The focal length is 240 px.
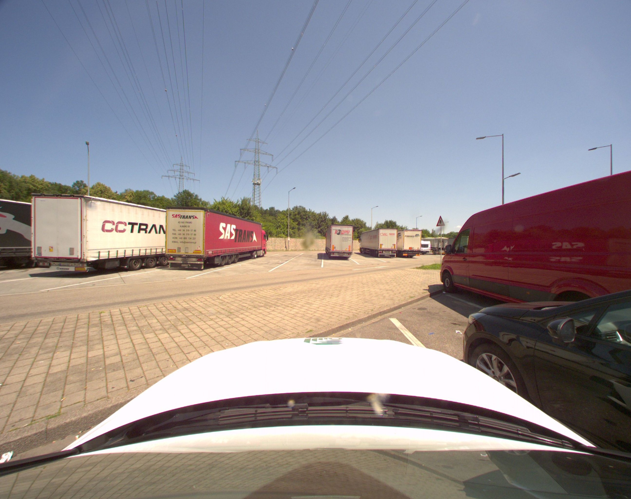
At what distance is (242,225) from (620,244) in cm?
2187

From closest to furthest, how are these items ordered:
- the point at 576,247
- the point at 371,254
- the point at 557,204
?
the point at 576,247, the point at 557,204, the point at 371,254

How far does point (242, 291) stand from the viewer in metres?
7.32

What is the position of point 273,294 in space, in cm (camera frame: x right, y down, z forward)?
(-137, 137, 708)

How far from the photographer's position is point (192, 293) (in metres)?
7.87

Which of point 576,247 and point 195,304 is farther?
point 195,304

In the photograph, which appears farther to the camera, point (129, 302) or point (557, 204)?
point (129, 302)

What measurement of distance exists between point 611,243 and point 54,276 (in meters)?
19.8

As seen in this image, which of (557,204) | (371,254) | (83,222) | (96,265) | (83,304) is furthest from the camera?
(371,254)

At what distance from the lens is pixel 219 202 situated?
146ft

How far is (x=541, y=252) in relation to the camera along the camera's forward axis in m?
4.32

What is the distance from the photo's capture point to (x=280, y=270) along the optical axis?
1598 centimetres

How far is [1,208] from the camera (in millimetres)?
13076

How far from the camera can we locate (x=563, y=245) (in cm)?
389

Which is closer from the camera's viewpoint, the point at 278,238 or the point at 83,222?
the point at 83,222

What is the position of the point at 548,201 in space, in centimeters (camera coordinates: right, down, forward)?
(413, -83, 426)

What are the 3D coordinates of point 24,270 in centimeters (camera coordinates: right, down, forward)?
(-1738, 130, 1388)

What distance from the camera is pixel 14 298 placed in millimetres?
7604

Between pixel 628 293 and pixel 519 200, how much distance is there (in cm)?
451

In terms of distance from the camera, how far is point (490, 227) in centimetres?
588

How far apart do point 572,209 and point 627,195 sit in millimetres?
723

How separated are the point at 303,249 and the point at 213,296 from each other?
44580 mm

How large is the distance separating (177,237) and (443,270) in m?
15.1
